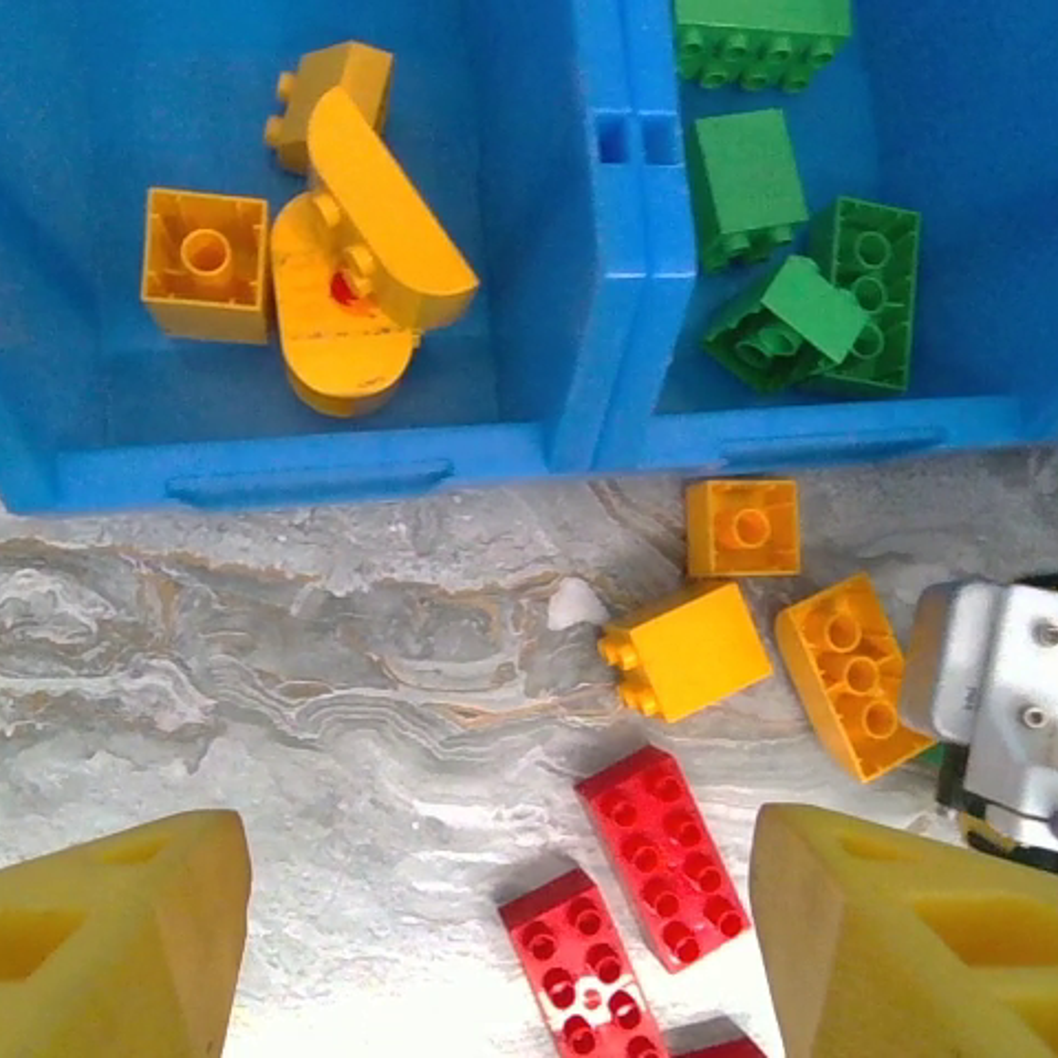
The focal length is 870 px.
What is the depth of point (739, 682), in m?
0.271
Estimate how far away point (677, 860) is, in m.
0.277
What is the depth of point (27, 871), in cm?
7.5
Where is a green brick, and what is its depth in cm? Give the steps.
Location: (746, 186)
Opposite edges: (736, 115), (757, 259)
Size in the image = sqrt((757 - 736)**2 + (259 - 115)**2) = 146 px
Real size ~ 4.6 cm
Distance from the camera = focal length * real size / size in the image = 870 * 4.6 / 146 = 27.4 cm
